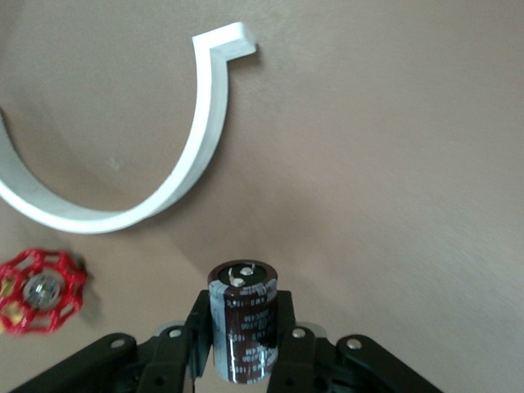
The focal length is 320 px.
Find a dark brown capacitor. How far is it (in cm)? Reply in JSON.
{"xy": [242, 320], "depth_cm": 12.8}
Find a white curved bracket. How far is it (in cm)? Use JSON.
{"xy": [182, 177], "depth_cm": 15.5}
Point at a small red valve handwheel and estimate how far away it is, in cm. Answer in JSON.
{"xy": [39, 292], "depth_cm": 18.4}
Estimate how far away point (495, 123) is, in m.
0.15
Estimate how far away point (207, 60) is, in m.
0.15
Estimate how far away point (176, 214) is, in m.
0.19
